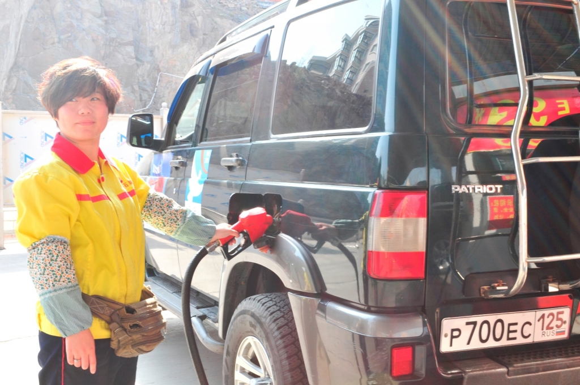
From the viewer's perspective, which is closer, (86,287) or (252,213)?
(86,287)

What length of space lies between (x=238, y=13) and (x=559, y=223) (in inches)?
1494

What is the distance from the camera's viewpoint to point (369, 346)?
1.79 meters

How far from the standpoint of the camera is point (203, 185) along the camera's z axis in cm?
316

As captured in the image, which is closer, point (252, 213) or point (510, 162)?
point (510, 162)

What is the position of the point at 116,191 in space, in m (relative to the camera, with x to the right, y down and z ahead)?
(-0.67, -0.01, 1.99)

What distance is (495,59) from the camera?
2043mm

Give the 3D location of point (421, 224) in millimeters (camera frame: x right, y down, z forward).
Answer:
(464, 113, 1819)

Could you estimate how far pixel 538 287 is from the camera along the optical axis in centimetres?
201

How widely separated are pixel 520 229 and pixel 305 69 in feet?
4.03

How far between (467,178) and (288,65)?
1.12 m

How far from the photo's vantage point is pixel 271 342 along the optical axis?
221cm

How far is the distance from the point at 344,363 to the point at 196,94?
8.00 ft

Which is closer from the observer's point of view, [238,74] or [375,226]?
[375,226]

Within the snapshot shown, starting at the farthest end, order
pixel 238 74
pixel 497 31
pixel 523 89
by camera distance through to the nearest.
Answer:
pixel 238 74
pixel 497 31
pixel 523 89

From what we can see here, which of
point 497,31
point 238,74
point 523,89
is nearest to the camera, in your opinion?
point 523,89

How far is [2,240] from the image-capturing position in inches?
354

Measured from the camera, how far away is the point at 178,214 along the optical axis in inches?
89.1

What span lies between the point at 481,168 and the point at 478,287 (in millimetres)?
440

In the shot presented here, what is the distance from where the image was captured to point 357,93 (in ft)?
6.81

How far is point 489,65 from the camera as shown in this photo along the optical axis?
6.66 ft

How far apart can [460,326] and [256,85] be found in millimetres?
1642

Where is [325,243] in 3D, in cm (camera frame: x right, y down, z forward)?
(14, 20, 202)
